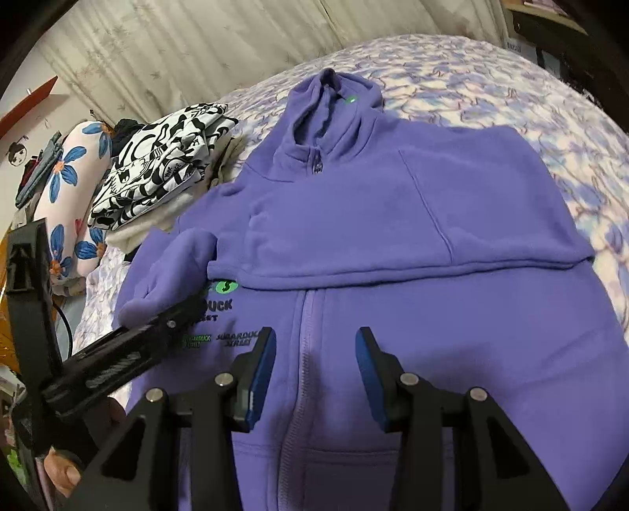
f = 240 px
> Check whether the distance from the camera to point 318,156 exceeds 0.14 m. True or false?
true
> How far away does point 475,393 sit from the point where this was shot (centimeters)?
6 cm
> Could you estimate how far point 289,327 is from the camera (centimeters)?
18 cm
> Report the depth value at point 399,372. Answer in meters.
0.08 m
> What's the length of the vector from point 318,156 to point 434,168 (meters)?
0.15 m
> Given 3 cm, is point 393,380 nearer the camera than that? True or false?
false
